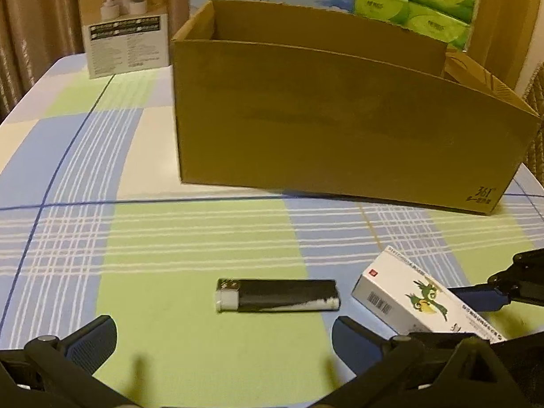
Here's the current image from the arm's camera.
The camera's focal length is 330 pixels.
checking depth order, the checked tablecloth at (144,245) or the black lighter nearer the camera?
Pretty sure it's the black lighter.
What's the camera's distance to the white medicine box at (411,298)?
183 millimetres.
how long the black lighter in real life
Best guess, 80 millimetres.
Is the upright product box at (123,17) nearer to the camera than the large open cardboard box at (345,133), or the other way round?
The large open cardboard box is closer.
